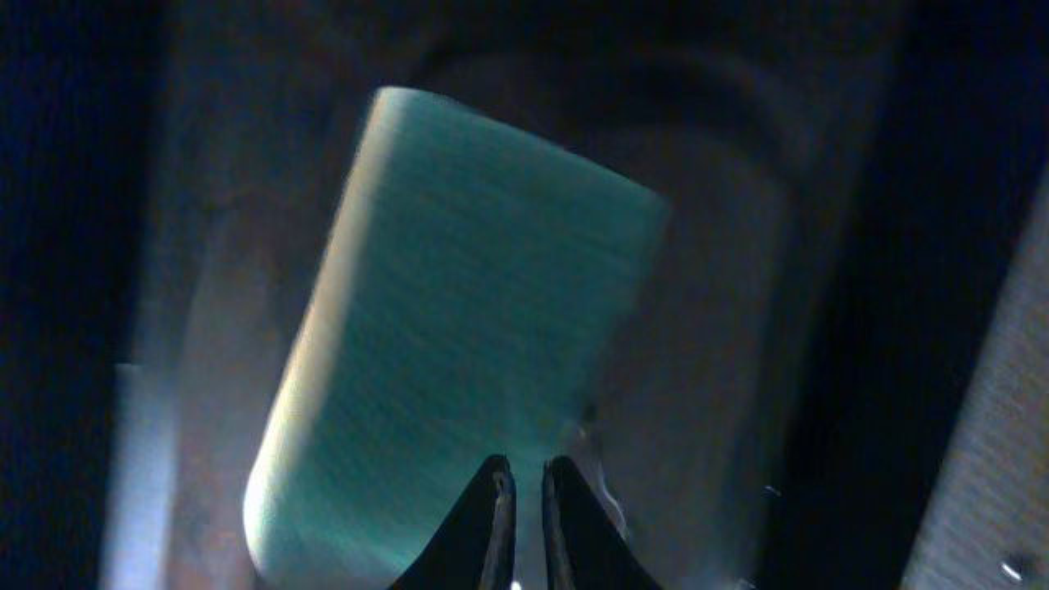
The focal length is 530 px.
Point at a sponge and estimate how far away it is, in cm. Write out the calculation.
Position in the image: (494, 240)
Endpoints: (303, 322), (579, 412)
Size in pixels = sqrt((579 - 303)**2 + (412 - 322)**2) = 290 px
Real size ~ 7.6 cm
Distance = focal length * real size / size in pixels = 530 * 7.6 / 290 = 13.9 cm
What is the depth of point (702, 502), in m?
0.147
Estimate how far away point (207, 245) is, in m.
0.128
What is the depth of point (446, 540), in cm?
7.0
